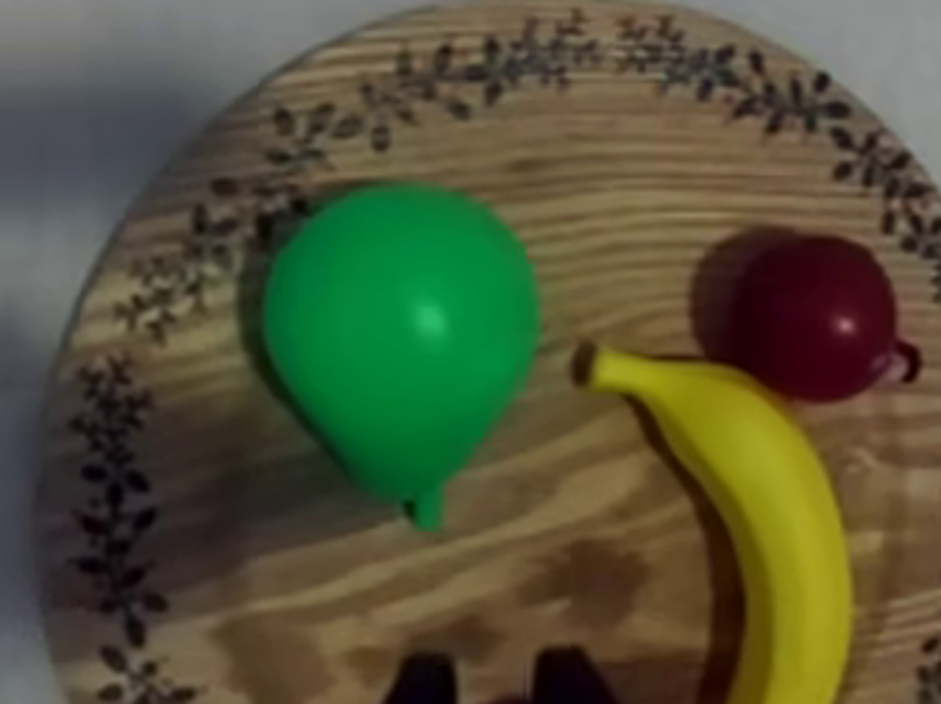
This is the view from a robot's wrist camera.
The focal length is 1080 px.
**Question:** Please work out how wide the pear is. A rough figure will do. Don't use digits.
**Answer:** Seven centimetres

**Question:** Can you tell how far the pear is from the camera? A rough figure will do. Don't use digits.
**Answer:** Twenty-six centimetres

